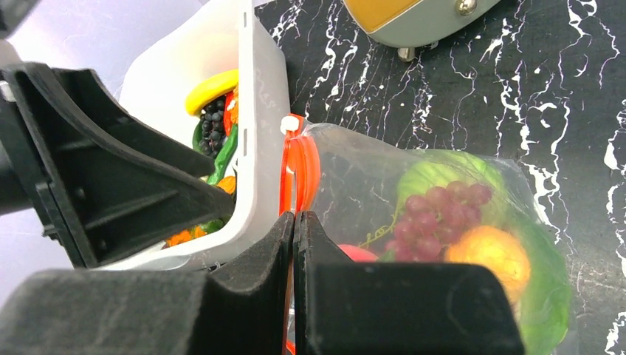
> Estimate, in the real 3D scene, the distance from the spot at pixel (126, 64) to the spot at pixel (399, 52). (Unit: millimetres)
Approximately 574 millimetres
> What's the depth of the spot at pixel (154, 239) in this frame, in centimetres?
Approximately 18.1 centimetres
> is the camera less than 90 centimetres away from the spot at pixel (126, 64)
Yes
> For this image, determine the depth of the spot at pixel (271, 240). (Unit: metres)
Approximately 0.107 metres
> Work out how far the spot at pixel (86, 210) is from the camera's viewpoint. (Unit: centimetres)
Approximately 16.1 centimetres
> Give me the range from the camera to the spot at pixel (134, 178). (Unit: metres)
Approximately 0.168 metres
